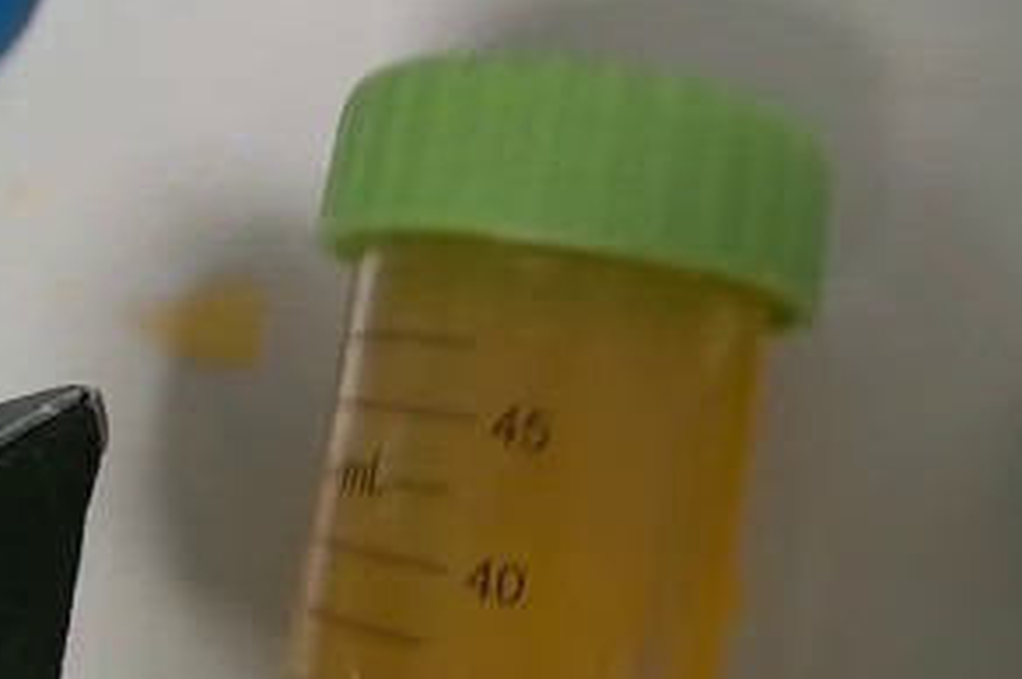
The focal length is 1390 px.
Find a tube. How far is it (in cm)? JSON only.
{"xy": [526, 617], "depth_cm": 8.7}
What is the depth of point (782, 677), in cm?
10.1
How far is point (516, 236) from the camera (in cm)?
8.8
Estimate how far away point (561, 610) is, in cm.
8.7
